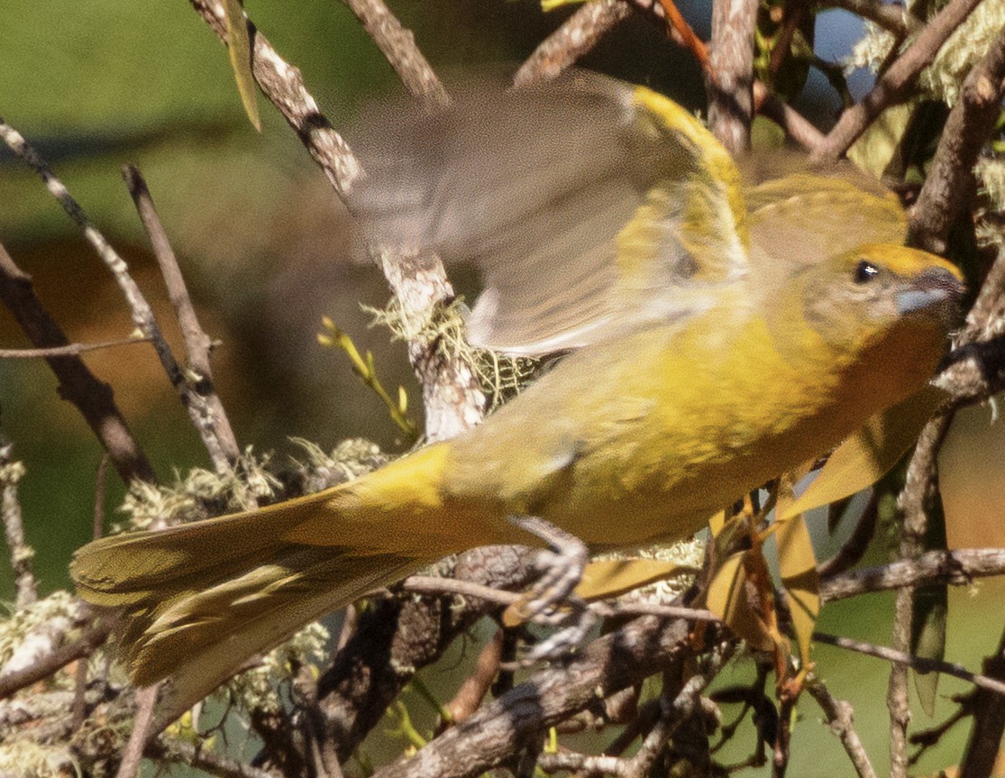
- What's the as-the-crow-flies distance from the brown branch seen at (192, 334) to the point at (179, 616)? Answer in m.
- As the crow flies, the brown branch seen at (192, 334) to the point at (179, 616) is 0.069 meters.
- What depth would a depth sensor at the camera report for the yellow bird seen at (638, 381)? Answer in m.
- Judging by eye, the yellow bird seen at (638, 381) is 0.307 meters from the camera.
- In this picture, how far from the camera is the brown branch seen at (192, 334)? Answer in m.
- Relative to the camera, the brown branch seen at (192, 334) sits at a depth of 0.364 meters.
